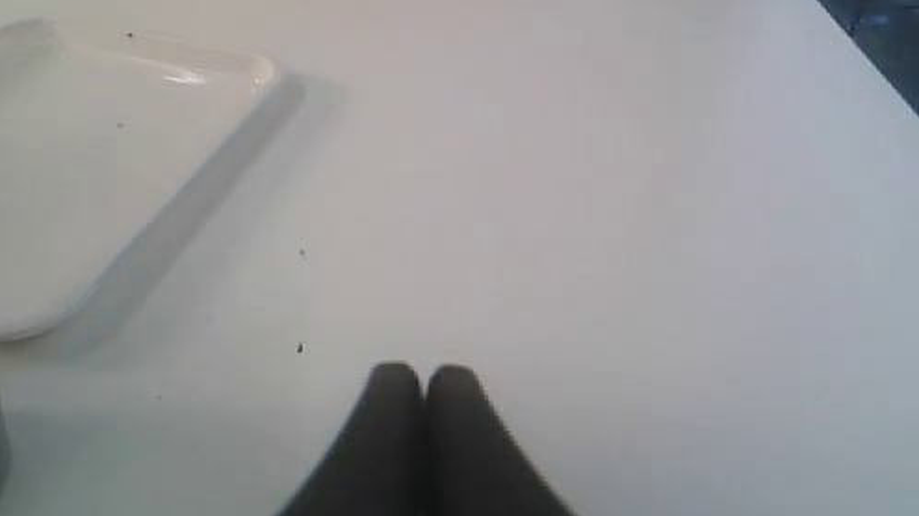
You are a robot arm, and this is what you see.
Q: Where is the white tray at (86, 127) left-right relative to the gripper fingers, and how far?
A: left: 17.0 centimeters
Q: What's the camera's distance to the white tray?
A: roughly 48.7 centimeters
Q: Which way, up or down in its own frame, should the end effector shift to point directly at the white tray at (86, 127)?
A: down
